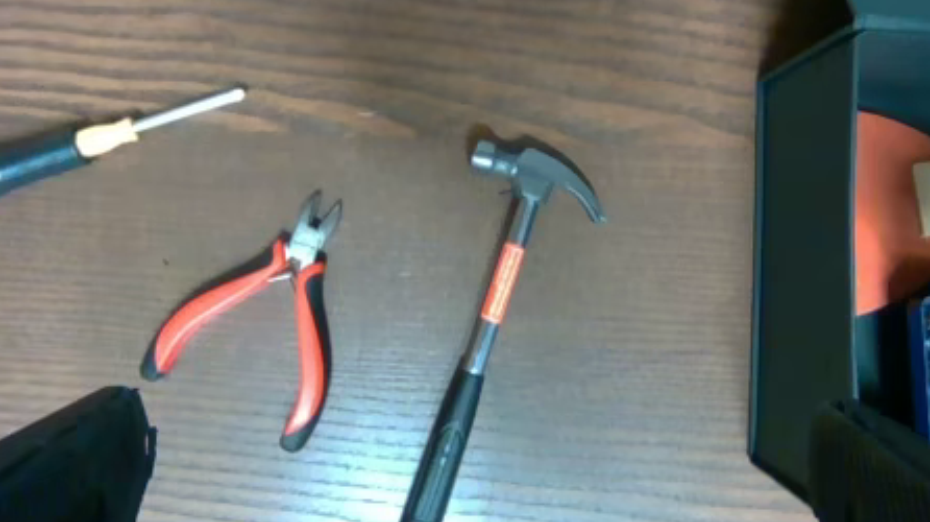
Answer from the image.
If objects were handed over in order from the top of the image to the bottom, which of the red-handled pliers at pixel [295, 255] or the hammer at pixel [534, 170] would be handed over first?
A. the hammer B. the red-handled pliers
A. the hammer
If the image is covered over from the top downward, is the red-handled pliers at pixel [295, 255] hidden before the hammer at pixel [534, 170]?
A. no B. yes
A. no
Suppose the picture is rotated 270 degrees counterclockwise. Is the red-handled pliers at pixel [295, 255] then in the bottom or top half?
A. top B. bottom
A. top
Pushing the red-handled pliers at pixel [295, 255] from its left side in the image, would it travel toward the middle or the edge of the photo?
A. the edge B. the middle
B. the middle
